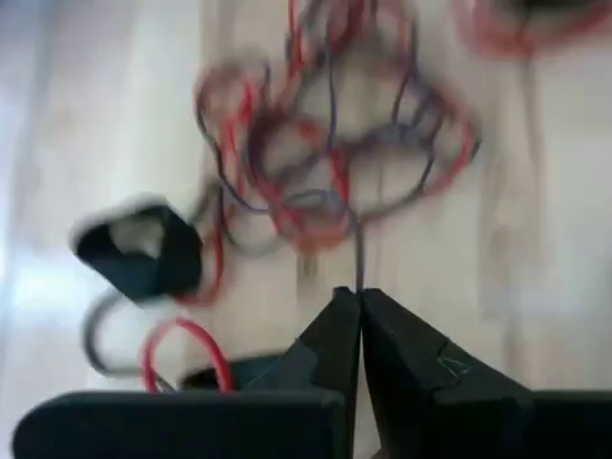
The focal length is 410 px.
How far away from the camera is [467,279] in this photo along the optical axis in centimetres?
13.8

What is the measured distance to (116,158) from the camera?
190 millimetres

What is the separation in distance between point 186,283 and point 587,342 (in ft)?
0.454

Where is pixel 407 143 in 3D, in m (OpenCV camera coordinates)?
(0.038, -0.032, 0.153)

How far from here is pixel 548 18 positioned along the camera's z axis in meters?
0.149

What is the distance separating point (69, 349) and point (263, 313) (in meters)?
0.087

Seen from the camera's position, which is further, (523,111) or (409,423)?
(523,111)

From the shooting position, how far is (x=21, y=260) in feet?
0.630

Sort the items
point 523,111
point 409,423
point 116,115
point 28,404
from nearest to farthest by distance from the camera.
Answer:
point 409,423 < point 523,111 < point 28,404 < point 116,115

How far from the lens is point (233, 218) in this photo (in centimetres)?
16.6

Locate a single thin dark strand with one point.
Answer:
(357, 262)

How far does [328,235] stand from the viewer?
154 millimetres

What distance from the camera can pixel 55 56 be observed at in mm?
217

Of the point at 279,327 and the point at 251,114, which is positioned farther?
the point at 251,114

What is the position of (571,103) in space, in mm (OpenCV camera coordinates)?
(94, -44, 141)

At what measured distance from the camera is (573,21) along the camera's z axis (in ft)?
0.482

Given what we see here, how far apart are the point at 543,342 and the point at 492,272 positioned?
0.026m

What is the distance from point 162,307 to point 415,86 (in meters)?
0.132
